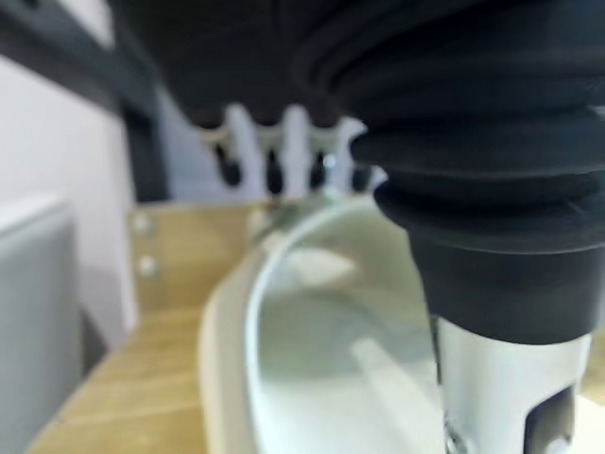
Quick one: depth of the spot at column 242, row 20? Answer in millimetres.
70 millimetres
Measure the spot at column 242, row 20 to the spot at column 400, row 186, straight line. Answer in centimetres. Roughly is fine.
6 centimetres
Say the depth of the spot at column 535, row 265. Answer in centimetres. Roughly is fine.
7 centimetres
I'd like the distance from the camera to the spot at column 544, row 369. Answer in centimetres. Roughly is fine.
7 centimetres
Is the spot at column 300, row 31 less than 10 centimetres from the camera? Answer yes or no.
yes
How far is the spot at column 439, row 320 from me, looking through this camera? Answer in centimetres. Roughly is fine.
9 centimetres
